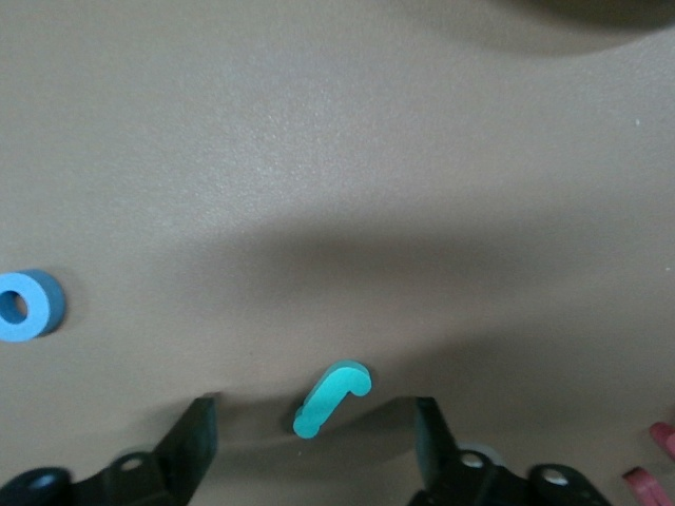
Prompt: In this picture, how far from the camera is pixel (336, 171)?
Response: 0.141 m.

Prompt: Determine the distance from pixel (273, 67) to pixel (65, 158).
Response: 0.078 m.

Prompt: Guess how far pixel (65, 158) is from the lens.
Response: 0.140 m.

